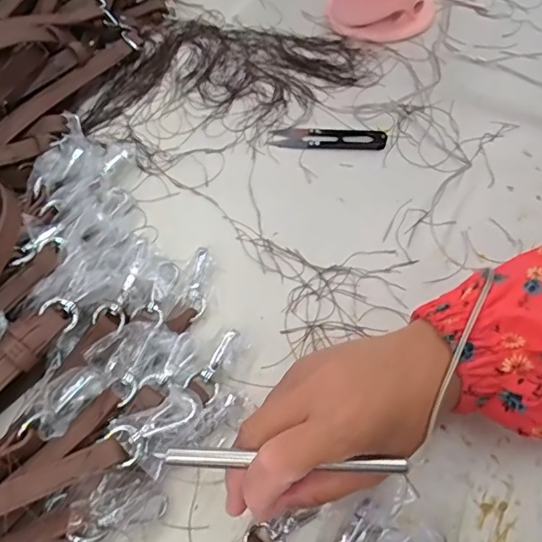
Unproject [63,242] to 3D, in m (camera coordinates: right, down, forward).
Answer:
(-0.146, -0.020, 0.361)

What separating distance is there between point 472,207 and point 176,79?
29.4cm

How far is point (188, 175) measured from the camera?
1.406 feet

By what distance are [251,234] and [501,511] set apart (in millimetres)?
251

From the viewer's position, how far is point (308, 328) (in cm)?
36.6

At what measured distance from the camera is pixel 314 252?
15.61 inches

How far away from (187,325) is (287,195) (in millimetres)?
137

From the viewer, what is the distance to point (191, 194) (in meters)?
0.422

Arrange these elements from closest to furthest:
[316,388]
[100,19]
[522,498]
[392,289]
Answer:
[316,388] < [522,498] < [392,289] < [100,19]

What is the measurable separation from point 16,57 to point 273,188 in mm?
230

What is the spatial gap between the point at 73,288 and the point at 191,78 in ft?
0.803

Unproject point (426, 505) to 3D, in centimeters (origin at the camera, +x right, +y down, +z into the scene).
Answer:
(9.1, 13.8, 30.2)

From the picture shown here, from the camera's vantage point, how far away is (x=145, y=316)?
35.8 centimetres

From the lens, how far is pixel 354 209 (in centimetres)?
41.3

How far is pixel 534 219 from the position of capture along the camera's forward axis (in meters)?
0.411

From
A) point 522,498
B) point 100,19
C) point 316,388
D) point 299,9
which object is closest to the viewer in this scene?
point 316,388

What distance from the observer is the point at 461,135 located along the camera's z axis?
45.4 centimetres

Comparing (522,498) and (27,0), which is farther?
(27,0)

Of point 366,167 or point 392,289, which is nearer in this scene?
point 392,289

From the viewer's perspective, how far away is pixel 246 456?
258 millimetres

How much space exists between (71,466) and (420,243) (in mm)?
287

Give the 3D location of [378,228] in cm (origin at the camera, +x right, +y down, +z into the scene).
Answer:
(8.6, -3.4, 40.7)
